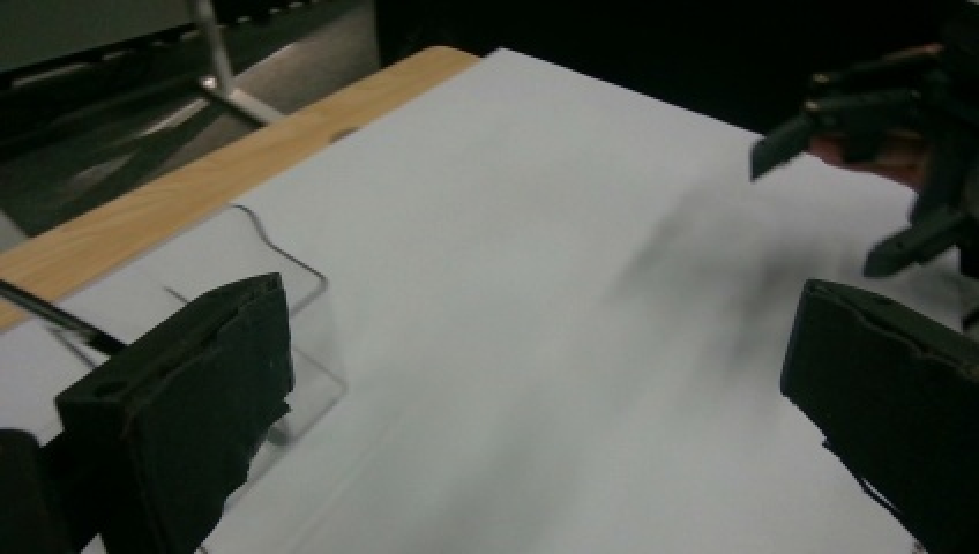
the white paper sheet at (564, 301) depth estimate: 34.3 cm
